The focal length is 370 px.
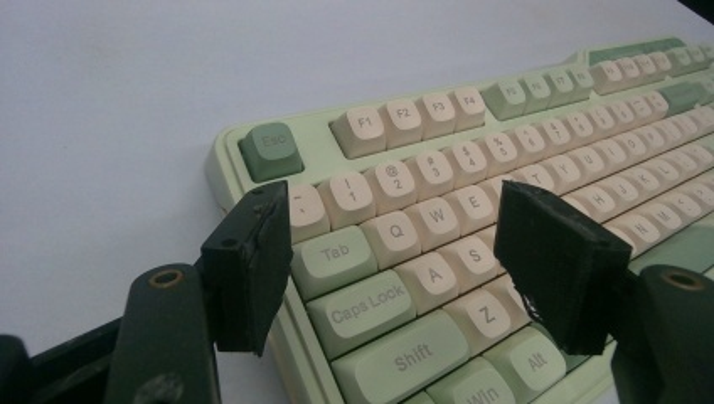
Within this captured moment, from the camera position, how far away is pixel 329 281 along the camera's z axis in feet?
0.374

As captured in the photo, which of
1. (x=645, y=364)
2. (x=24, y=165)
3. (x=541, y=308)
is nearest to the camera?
(x=645, y=364)

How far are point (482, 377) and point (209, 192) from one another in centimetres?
12.6

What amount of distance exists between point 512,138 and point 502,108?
0.80 inches

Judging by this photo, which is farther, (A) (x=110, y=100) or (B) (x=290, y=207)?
(A) (x=110, y=100)

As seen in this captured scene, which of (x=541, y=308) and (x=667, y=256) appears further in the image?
(x=667, y=256)

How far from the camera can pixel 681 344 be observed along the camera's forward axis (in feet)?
0.164

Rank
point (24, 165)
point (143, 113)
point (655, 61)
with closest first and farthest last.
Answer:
point (24, 165) → point (143, 113) → point (655, 61)

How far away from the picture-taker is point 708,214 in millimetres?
179

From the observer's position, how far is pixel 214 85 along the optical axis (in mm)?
194

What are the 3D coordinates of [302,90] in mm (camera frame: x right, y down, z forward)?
(-31, -64, 207)

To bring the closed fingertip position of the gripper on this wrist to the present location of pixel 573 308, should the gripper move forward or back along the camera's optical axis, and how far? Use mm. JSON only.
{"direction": "back", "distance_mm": 40}

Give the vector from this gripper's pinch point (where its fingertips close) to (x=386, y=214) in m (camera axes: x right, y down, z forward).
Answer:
(0.001, 0.003, 0.020)

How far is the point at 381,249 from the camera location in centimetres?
12.3

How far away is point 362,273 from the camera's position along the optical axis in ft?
0.393

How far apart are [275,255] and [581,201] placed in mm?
140

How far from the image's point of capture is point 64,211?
0.460ft

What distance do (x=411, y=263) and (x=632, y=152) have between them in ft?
0.478

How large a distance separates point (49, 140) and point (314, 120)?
0.376 ft

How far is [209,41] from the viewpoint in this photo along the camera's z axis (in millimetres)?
213

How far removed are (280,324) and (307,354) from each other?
1.2 centimetres

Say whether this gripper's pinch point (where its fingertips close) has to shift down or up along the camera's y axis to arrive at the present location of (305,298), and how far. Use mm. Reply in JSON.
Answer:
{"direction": "down", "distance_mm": 28}

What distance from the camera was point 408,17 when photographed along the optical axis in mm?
277

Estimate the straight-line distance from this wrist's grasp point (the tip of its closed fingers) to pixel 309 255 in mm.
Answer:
29

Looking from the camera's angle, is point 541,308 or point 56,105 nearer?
point 541,308

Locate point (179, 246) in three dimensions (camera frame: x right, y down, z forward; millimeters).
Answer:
(-69, 17, 142)

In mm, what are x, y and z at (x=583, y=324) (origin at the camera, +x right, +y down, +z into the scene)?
(44, 24, 71)
